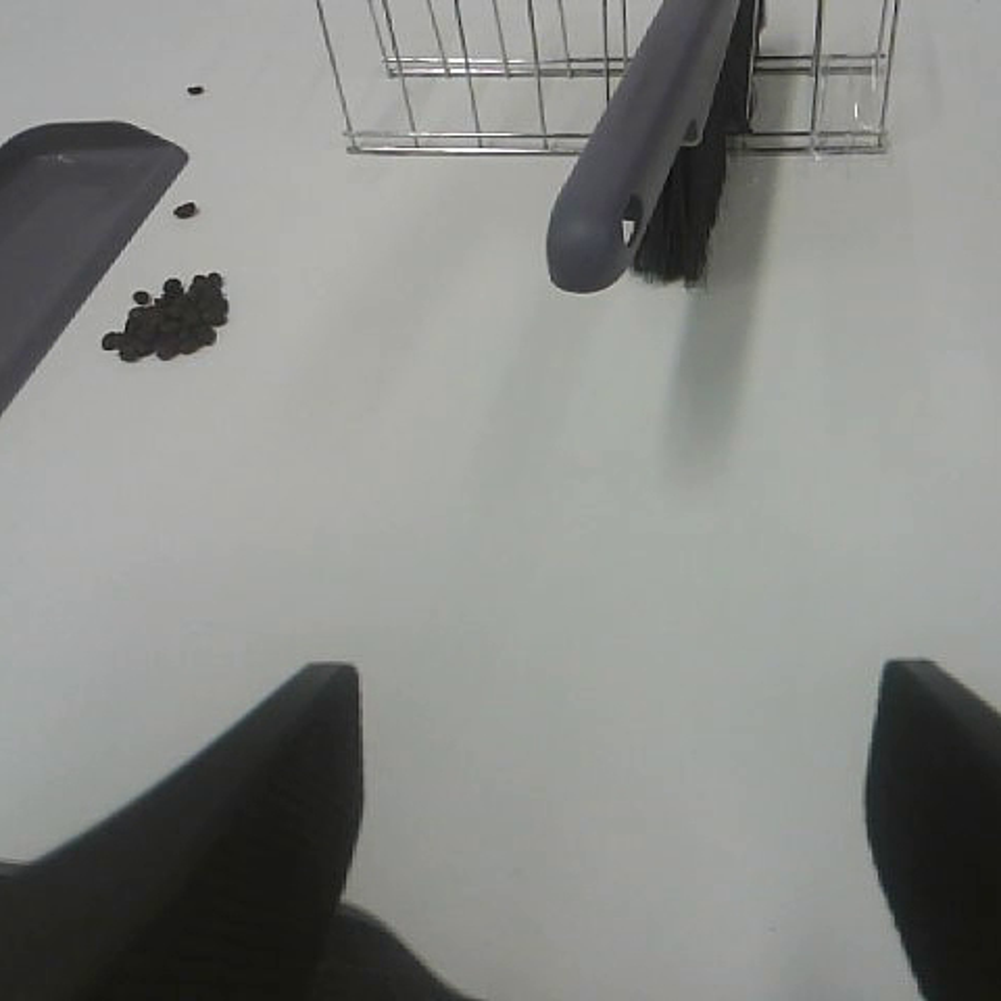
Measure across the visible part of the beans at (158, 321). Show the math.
Real span ~ 5.9 cm
Opposite edges: (106, 333), (228, 306)
Span in pixels = sqrt((228 - 106)**2 + (333 - 306)**2) = 125 px
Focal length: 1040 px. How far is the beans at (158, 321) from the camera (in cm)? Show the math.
Depth = focal length * real span / span in pixels = 1040 * 5.9 / 125 = 49.1 cm
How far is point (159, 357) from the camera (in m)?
0.497
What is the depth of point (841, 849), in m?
0.327
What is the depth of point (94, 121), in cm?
62.7
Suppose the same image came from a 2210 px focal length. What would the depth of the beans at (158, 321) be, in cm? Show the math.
Depth = focal length * real span / span in pixels = 2210 * 5.9 / 125 = 104.3 cm
